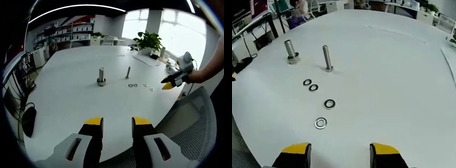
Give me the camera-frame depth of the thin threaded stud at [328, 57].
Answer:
230mm
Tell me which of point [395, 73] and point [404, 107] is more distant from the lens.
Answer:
Point [395, 73]
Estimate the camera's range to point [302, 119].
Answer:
169mm
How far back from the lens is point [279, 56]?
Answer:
347mm
